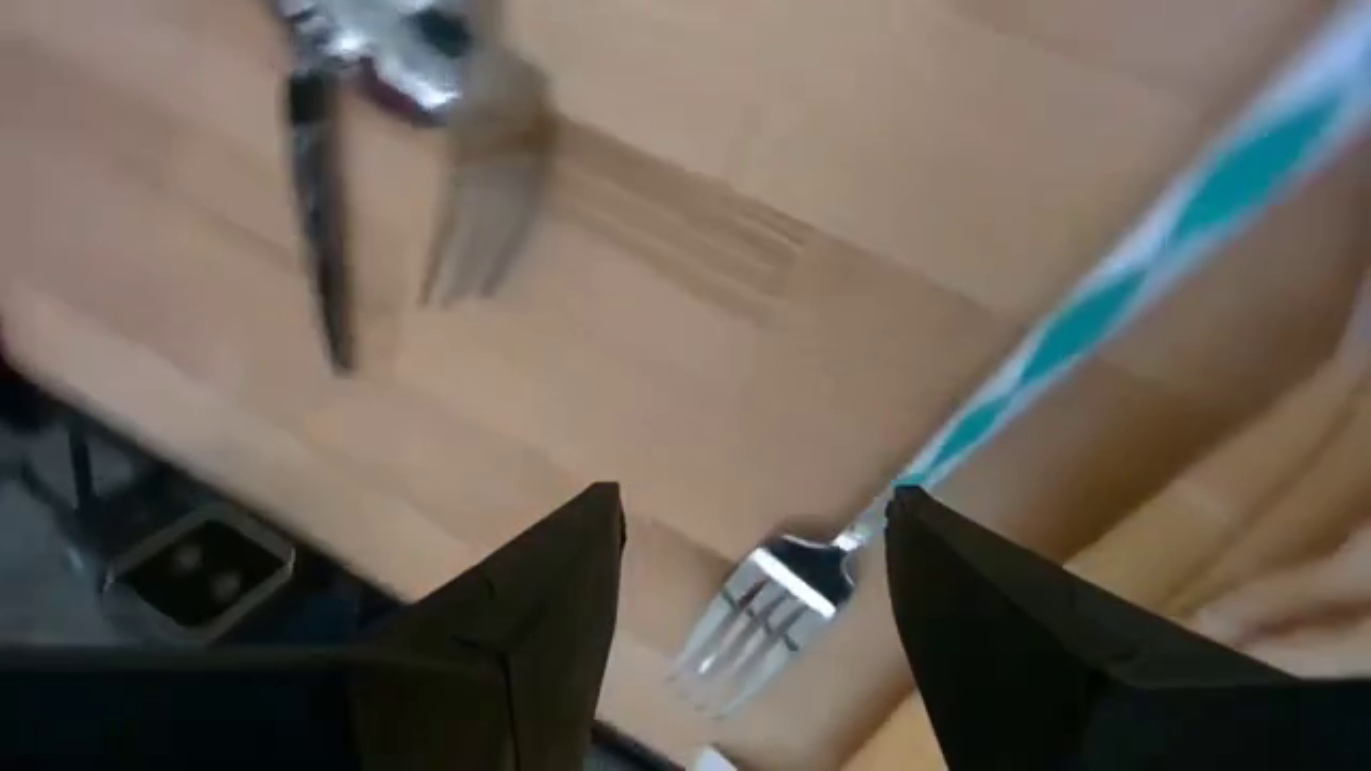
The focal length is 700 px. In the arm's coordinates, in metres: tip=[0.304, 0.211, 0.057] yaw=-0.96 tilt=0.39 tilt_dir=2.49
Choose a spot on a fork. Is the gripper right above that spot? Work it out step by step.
Fork: pixel (1010, 386)
Spot straight below the gripper: (834, 356)
Gap right in the picture ≈ 0.037 m
Gap up in the picture ≈ 0.001 m
Picture right, in the arm's axes = (cos(yaw), sin(yaw)) = (cos(-0.96), sin(-0.96)) = (0.574, -0.819)
Picture up, in the arm's axes = (-sin(yaw), cos(yaw)) = (0.819, 0.574)
Move = gap right × picture right + gap up × picture up = 0.037 × (0.574, -0.819) + 0.001 × (0.819, 0.574) = (0.022, -0.030) m
Goal = tip + move = (0.304, 0.211) + (0.022, -0.030) = (0.326, 0.181) m
Length of the move = √(0.022² + (-0.030)²) = 0.037 m
Lined up (within 0.02 m)? 0.037 ≥ 0.02, so no
